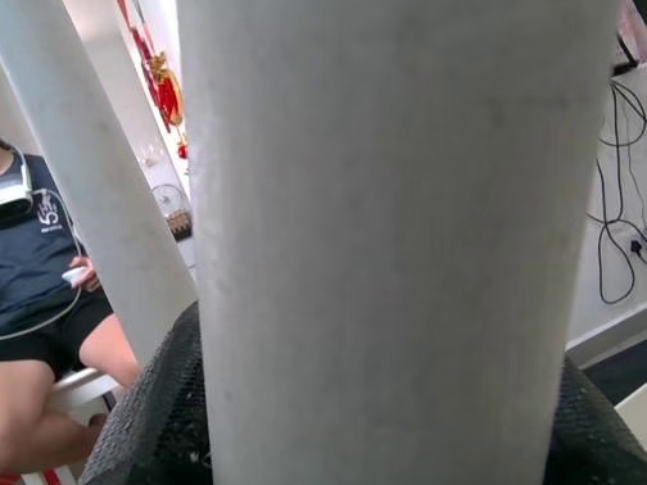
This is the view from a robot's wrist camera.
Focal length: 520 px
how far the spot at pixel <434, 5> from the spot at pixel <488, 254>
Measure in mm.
Approx. 26 mm.
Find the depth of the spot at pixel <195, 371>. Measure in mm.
Approx. 67 mm.
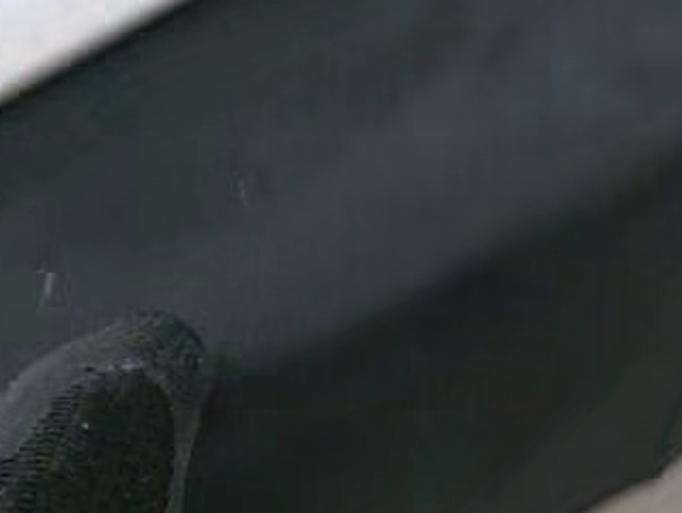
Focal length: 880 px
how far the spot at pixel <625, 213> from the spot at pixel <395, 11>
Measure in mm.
Approx. 55 mm.
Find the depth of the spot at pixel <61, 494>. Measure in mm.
Approx. 71 mm.
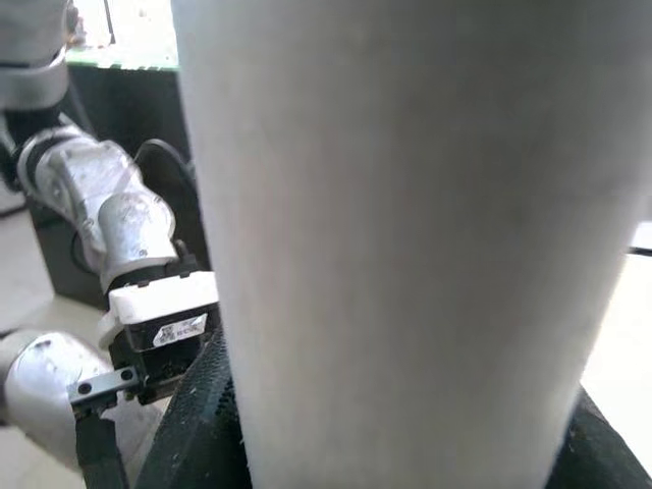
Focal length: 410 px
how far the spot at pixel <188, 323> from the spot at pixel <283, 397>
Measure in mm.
Approx. 155 mm.
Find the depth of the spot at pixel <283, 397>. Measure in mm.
Approx. 61 mm.
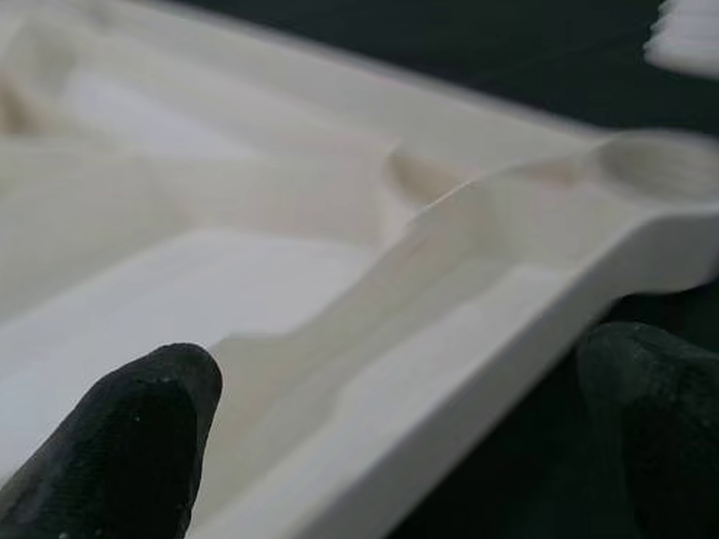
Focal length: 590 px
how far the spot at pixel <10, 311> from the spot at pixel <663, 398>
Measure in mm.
Approx. 230 mm.
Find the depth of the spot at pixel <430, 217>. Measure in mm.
Approx. 199 mm.
